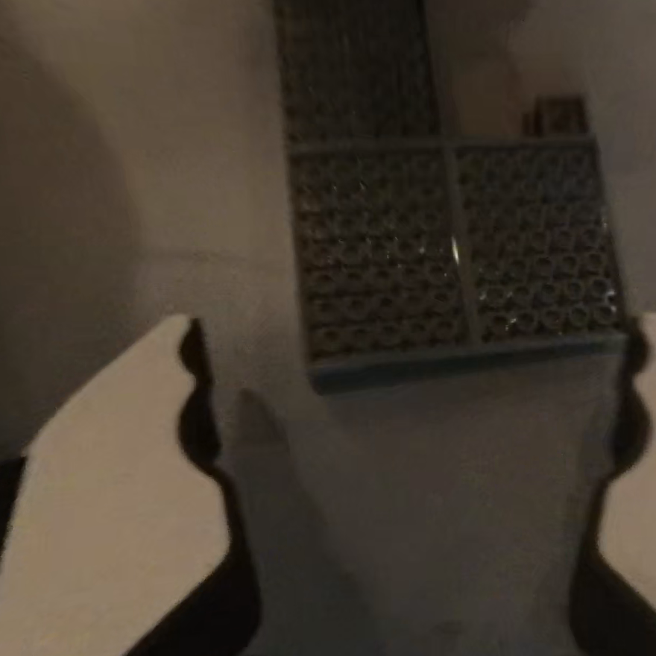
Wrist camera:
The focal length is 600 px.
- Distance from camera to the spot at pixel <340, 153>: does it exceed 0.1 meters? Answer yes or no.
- yes
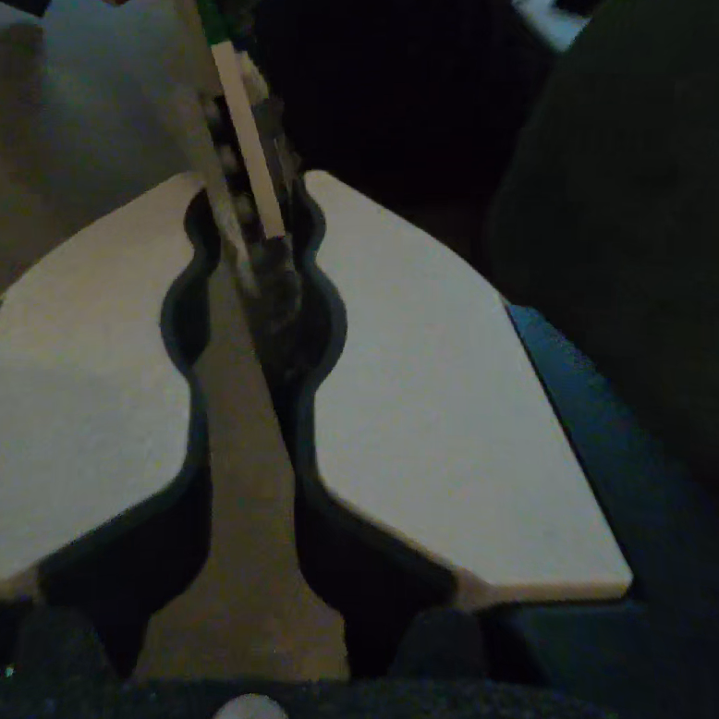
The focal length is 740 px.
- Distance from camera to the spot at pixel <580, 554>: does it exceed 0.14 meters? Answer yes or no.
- no
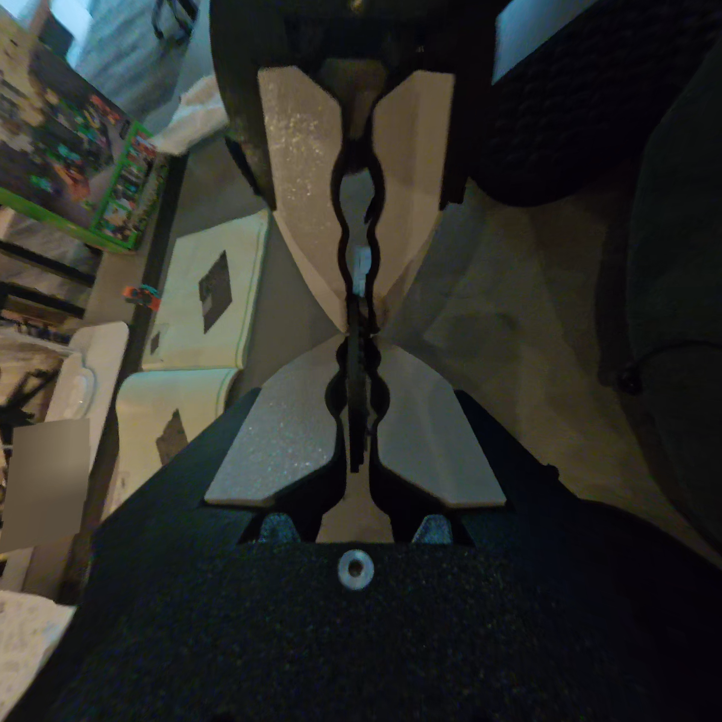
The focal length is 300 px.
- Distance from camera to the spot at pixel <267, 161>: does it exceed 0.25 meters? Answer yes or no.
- no
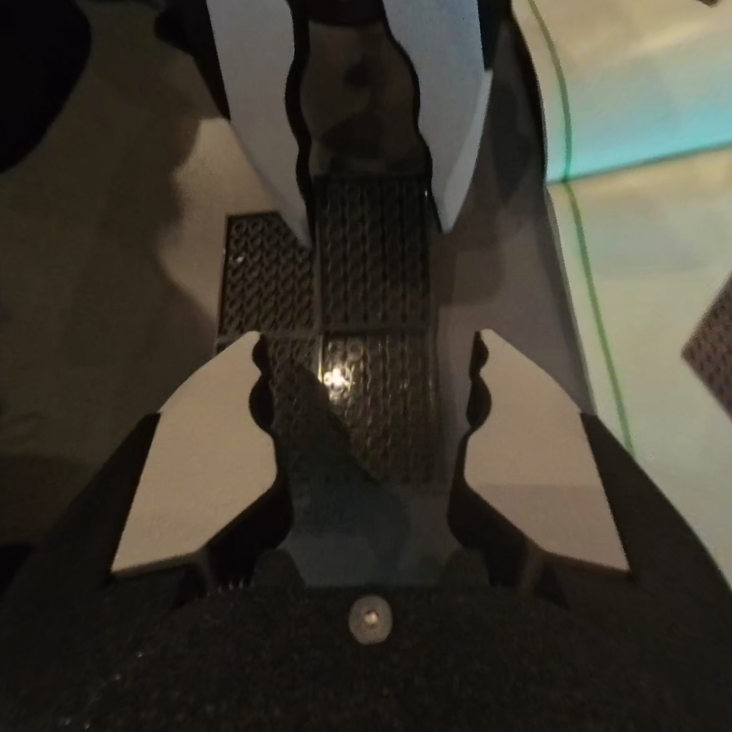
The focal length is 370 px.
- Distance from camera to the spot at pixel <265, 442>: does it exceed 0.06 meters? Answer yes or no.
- yes
